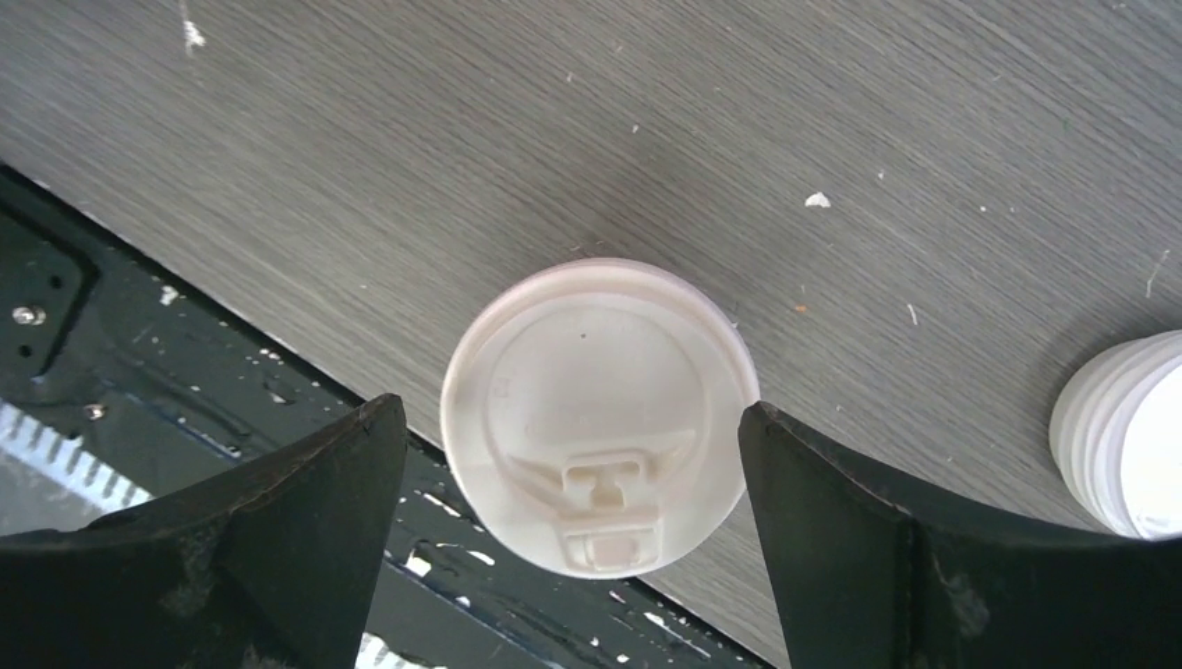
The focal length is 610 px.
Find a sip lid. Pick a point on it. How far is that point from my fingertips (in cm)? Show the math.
Where the fingertips would meet: pixel (571, 415), depth ≈ 14.9 cm
Sip lid: pixel (601, 386), depth ≈ 15.6 cm
Forward = object depth - fingertip depth = 15.6 - 14.9 = 0.7 cm
Right of the fingertips ≈ 0.8 cm
Down from the fingertips ≈ -0.7 cm
Total distance = √(forward² + right² + down²) = √(0.7² + 0.8² + (-0.7)²) = 1.3 cm
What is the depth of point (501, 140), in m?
0.260
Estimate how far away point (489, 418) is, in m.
0.158
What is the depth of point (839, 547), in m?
0.093
